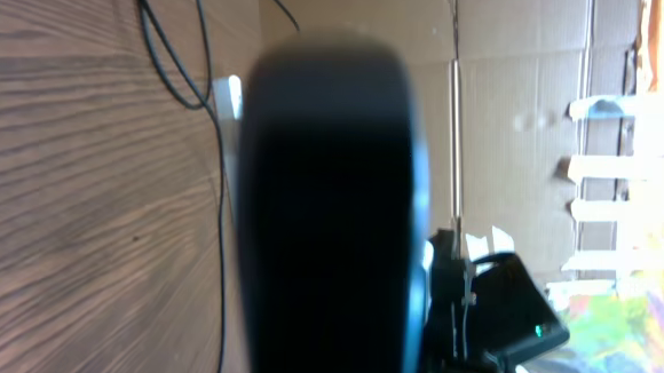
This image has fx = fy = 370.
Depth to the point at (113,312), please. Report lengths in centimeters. About 25.1 cm.
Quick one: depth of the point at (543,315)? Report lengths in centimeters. Somewhere near 25.2 cm.
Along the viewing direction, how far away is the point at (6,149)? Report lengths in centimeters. Looks like 18.2 cm.
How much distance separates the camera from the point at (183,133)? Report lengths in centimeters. Depth: 38.7 cm.
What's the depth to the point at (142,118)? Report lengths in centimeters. 30.9 cm, roughly.
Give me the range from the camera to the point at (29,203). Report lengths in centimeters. Looks like 19.2 cm.
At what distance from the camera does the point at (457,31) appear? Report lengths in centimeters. Its depth is about 87.5 cm.
